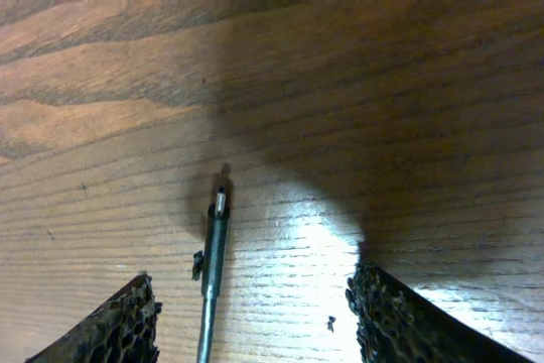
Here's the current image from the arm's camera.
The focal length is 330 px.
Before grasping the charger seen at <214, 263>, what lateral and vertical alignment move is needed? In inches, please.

Left 0.4 in, up 0.0 in.

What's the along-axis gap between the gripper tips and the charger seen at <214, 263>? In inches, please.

0.6 in.

